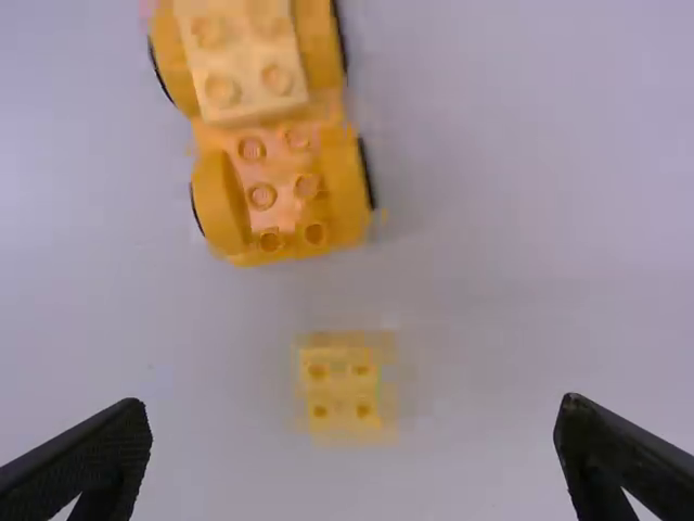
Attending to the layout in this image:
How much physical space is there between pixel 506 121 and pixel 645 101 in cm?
5.0

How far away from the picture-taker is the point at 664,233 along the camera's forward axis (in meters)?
0.16

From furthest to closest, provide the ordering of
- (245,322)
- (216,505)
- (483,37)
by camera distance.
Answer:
(216,505), (245,322), (483,37)

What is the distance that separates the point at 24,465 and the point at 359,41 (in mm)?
145

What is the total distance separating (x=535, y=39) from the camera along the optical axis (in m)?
0.15

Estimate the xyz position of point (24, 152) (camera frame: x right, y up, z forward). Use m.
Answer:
(-0.119, 0.042, 0.155)

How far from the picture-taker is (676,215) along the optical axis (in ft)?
0.52

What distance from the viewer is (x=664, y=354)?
173 millimetres

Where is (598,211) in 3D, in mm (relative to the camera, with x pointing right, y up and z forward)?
(94, 21, 160)

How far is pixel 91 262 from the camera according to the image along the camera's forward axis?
16.4 centimetres

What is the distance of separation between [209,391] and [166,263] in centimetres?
5.6

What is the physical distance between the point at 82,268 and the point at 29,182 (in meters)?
0.04

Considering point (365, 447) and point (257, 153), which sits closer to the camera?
point (257, 153)

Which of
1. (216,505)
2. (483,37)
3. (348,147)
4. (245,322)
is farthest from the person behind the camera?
(216,505)

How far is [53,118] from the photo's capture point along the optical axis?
15.2cm

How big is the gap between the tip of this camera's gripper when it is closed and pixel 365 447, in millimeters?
99

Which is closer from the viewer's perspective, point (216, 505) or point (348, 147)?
point (348, 147)

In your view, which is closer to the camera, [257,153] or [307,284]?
[257,153]

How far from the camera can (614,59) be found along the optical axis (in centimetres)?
14.7

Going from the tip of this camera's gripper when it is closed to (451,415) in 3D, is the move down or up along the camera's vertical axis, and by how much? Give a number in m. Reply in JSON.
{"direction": "down", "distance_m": 0.028}

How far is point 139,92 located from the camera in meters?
0.15

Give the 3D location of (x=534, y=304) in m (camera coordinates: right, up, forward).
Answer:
(0.074, -0.015, 0.168)

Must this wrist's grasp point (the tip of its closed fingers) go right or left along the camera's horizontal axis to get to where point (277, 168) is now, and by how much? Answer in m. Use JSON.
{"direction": "left", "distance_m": 0.023}

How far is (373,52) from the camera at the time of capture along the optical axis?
0.15m

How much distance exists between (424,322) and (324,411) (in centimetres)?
5.2

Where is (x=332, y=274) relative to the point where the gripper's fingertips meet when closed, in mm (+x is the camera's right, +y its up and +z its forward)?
(-7, 32, 70)

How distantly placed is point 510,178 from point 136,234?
14.2 centimetres
